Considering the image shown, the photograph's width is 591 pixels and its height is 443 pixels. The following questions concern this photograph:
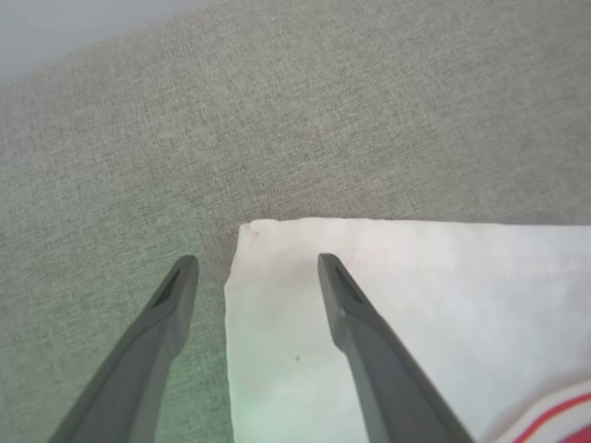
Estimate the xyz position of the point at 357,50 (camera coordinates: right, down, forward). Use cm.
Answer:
(2.7, -7.7, 13.4)

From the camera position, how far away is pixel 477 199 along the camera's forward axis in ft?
0.41

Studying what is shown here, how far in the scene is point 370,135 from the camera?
0.13m

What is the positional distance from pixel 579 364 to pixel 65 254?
20.4cm

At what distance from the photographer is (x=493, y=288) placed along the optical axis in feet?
0.40

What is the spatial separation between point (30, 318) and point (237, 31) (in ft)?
0.50

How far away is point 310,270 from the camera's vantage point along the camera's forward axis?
0.380 feet

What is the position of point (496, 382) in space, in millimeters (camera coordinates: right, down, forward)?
(73, 59, 116)

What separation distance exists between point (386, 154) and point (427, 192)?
22 mm

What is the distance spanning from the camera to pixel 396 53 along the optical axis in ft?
0.44

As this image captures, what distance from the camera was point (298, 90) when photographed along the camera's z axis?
0.13m

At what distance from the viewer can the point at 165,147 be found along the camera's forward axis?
0.12 metres

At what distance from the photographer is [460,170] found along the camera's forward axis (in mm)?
126

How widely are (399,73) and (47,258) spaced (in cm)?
16.7

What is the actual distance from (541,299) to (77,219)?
0.605 feet

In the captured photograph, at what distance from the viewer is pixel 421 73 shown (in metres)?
0.13

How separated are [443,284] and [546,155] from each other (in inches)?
2.71

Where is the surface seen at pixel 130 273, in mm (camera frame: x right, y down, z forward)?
(-64, 20, 112)
